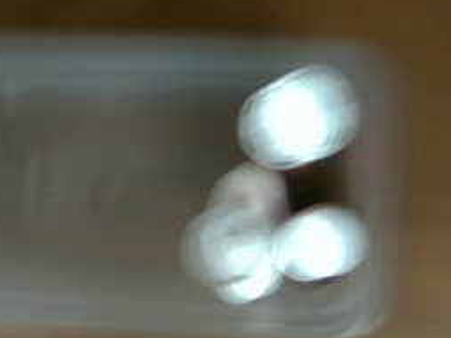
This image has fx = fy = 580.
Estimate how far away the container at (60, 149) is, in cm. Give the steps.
Physical span ~ 18.2 cm
Edges: (55, 326), (64, 38)
Apparent span = sqrt((64 - 55)**2 + (326 - 38)**2) = 288 px
Distance = focal length * physical span / apparent span = 580 * 18.2 / 288 = 36.7 cm
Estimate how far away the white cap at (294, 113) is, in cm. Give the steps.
Physical span ~ 3.2 cm
Edges: (280, 79), (315, 160)
Apparent span = sqrt((315 - 280)**2 + (160 - 79)**2) = 88 px
Distance = focal length * physical span / apparent span = 580 * 3.2 / 88 = 21.1 cm
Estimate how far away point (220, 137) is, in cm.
35.4
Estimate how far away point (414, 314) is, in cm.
34.1
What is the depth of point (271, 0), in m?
0.35
